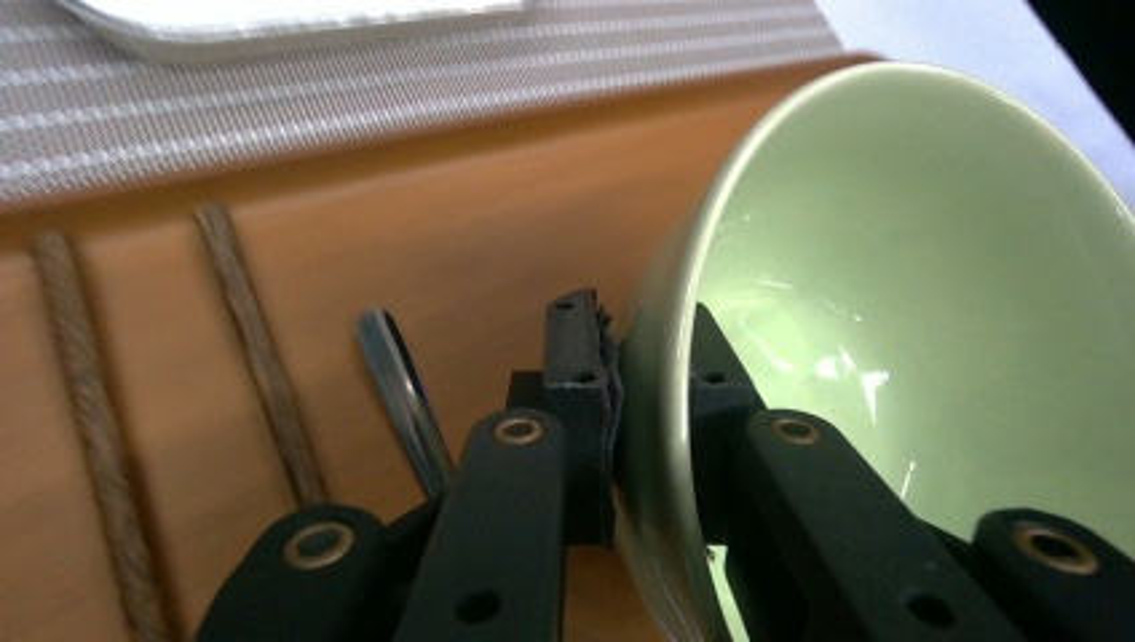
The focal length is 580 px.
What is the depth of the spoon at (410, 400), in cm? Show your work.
Actual size: about 1.0 cm
Edge pixels: (386, 411), (425, 394)
Size in pixels = sqrt((425 - 386)^2 + (411 - 394)^2) = 43 px
Depth = focal length * actual size / size in pixels = 580 * 1.0 / 43 = 13.5 cm
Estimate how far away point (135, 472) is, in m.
0.119
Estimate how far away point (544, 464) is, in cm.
6.7
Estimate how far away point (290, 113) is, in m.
0.163
